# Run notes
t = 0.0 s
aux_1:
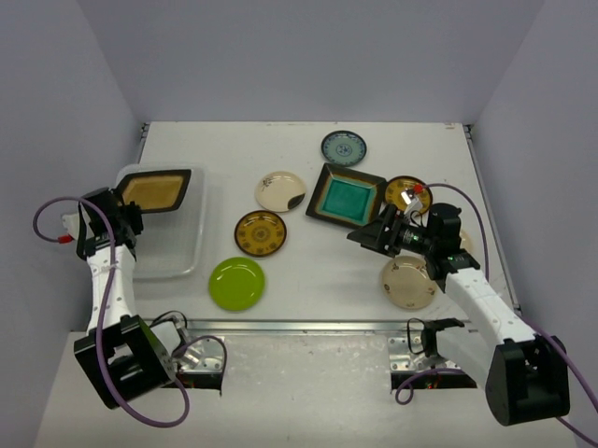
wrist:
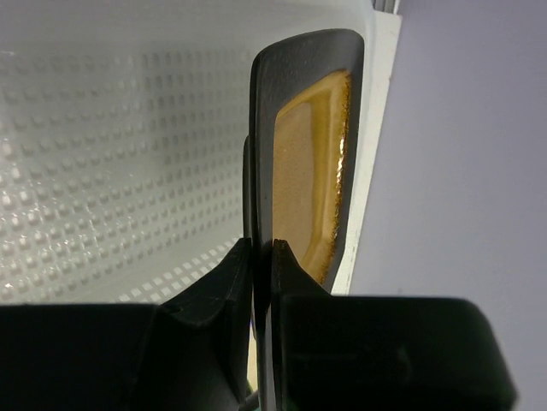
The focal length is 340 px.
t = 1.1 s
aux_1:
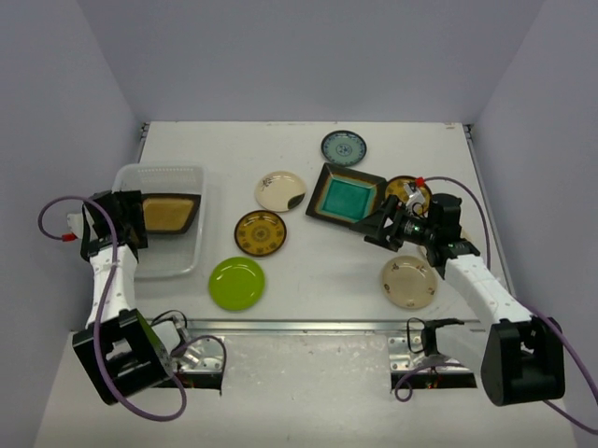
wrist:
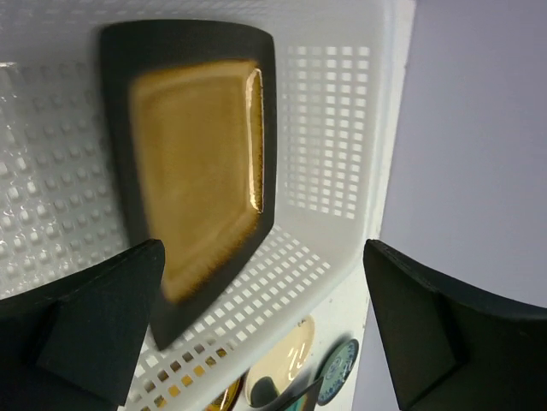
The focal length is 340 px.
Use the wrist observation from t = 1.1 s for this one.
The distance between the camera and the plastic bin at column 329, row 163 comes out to 32.5 cm.
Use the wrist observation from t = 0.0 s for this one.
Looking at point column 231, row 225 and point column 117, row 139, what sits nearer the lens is point column 117, row 139.
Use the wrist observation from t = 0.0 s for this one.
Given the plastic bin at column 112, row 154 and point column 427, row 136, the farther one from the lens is point column 427, row 136.
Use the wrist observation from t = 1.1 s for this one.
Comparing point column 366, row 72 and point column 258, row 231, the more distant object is point column 258, row 231.
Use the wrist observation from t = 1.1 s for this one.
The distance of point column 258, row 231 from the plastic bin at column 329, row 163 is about 9.6 cm.
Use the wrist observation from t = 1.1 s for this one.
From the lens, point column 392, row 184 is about 59.1 cm away.
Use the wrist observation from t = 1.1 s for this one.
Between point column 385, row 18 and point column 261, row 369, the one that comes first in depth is point column 385, row 18.
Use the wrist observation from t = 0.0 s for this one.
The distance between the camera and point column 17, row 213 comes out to 21.2 cm.
